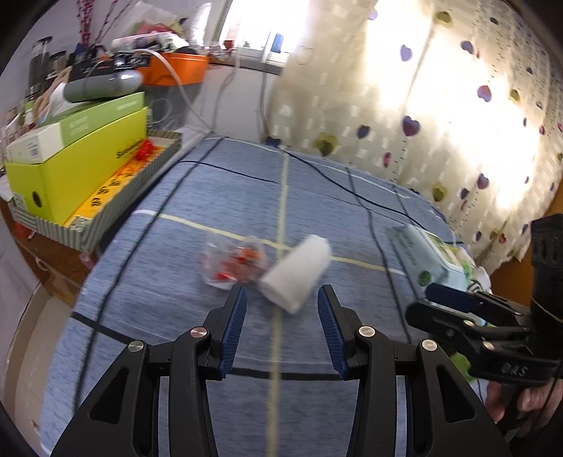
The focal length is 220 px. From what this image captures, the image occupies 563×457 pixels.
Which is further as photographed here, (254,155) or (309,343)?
(254,155)

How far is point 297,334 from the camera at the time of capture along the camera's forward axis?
0.190m

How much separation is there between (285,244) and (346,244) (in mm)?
100

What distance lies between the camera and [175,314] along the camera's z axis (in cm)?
16.4

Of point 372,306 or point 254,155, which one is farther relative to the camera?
point 254,155

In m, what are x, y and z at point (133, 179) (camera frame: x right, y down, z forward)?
(-0.205, -0.079, 0.246)

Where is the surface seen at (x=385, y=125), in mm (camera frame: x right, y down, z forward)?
(295, -307, 493)

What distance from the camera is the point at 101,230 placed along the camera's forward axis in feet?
0.624

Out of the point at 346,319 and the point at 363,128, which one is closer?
the point at 346,319

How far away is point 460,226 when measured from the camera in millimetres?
702

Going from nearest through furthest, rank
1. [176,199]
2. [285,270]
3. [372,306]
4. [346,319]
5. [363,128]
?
[346,319] < [285,270] < [372,306] < [176,199] < [363,128]

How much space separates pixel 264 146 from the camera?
504 mm

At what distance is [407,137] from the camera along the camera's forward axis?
53.4 centimetres

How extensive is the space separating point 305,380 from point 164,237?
0.206m

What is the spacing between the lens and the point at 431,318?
0.111 metres

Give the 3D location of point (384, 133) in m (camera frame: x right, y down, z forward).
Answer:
(0.294, -0.288, 0.511)

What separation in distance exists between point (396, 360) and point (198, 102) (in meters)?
0.687

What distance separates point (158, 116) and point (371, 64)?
1.768 ft

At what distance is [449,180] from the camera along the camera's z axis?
56.8 cm

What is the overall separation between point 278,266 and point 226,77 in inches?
21.78

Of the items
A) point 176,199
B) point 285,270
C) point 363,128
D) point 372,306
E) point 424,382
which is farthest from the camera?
point 363,128

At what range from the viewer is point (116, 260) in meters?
0.176

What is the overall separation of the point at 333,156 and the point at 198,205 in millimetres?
431
